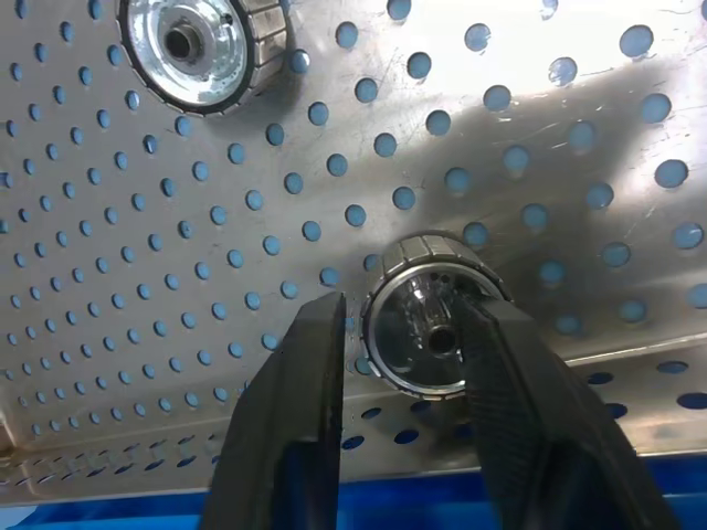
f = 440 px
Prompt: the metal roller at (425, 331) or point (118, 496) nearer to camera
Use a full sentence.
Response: Of the metal roller at (425, 331) and point (118, 496), the shallower in depth is the metal roller at (425, 331).

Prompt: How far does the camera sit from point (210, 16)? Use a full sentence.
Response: The estimated depth of point (210, 16) from the camera is 0.100 m.

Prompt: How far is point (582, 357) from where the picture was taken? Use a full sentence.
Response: The picture puts point (582, 357) at a depth of 0.115 m.

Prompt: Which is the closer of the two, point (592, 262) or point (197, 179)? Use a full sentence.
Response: Of point (592, 262) and point (197, 179), nearest the camera position is point (592, 262).

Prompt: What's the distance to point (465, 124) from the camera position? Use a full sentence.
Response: The distance from the camera to point (465, 124) is 0.112 m.

